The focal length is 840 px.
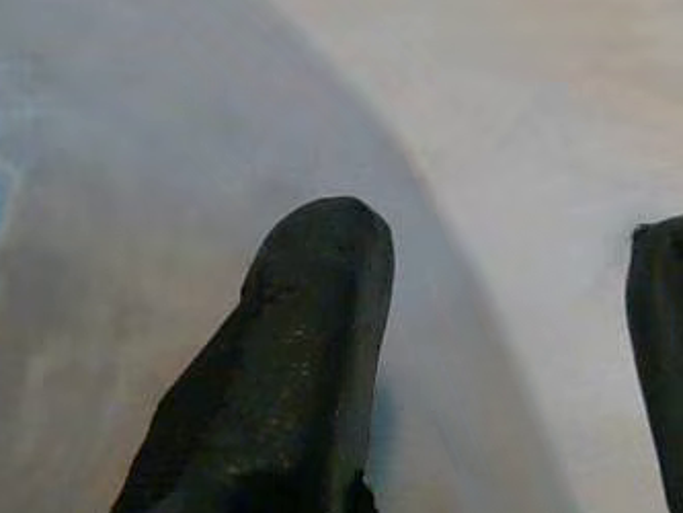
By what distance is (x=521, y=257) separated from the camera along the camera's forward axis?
0.420 metres

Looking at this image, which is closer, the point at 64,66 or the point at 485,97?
the point at 64,66

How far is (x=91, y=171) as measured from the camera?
15.0 cm

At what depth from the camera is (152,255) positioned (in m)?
0.142

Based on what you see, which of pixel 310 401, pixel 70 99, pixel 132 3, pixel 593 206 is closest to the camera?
pixel 310 401

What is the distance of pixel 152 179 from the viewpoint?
158 millimetres

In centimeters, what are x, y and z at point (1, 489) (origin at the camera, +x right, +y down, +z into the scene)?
(-3.8, 2.6, 10.3)

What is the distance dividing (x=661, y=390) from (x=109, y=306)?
0.261 ft

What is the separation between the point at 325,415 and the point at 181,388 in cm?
1.5

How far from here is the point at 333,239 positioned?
88 mm

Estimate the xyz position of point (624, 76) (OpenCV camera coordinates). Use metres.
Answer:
(0.188, -0.119, 0.534)

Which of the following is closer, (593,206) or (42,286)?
(42,286)

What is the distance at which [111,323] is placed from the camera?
127mm

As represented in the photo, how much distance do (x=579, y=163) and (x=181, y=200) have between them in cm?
35.8

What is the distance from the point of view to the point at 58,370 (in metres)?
0.117

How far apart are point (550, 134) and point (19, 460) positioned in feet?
1.433

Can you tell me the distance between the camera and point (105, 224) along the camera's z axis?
5.57 inches

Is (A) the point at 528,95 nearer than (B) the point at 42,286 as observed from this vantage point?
No

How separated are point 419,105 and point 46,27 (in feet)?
1.275

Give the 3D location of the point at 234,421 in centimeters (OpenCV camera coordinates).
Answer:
(-0.8, 1.2, 6.7)

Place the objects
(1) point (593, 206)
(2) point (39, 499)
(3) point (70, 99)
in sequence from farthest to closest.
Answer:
(1) point (593, 206) > (3) point (70, 99) > (2) point (39, 499)

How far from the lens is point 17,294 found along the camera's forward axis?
12.3 cm
